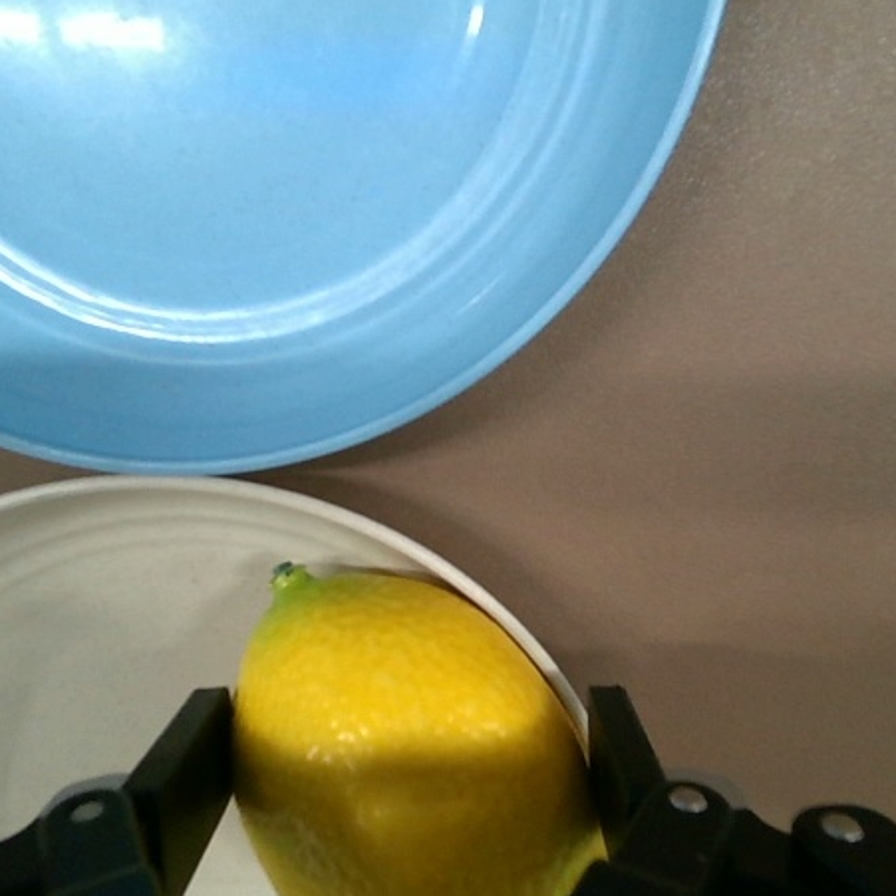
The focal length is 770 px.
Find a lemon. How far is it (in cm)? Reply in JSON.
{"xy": [410, 759], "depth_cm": 12.0}
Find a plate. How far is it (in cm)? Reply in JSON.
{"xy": [171, 209], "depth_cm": 15.2}
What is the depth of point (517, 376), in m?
0.17
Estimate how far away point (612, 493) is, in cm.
17.1
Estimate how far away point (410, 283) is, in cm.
15.0
